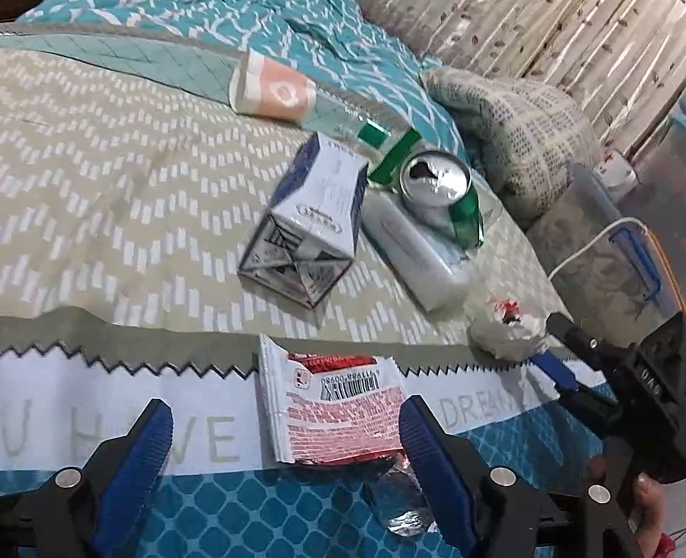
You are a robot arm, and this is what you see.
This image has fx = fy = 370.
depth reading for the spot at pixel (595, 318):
64.4cm.
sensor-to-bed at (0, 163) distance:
12.8cm.
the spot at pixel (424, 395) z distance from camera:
20.7cm.
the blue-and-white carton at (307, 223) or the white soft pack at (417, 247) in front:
The blue-and-white carton.
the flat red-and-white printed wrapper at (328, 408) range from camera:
15.2cm.
